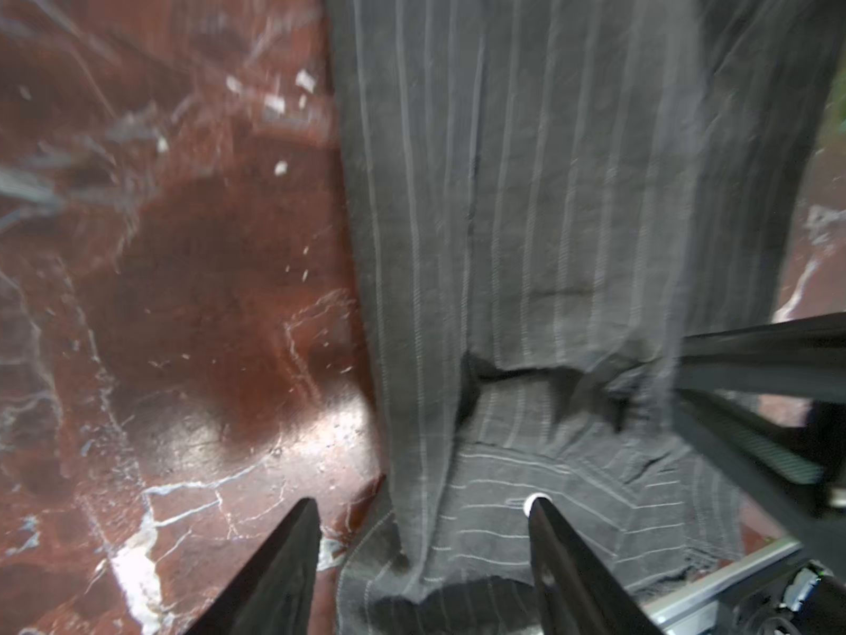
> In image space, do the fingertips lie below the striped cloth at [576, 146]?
Yes.
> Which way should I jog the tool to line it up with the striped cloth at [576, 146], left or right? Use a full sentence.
In this image, the striped cloth at [576, 146] sits on the gripper's right.
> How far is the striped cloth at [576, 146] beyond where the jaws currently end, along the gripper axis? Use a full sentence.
The striped cloth at [576, 146] lies ahead of the gripper tips, along the gripper axis, by 0.062 m.
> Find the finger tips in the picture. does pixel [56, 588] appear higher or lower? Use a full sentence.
In the picture, pixel [56, 588] appears lower than the finger tips.
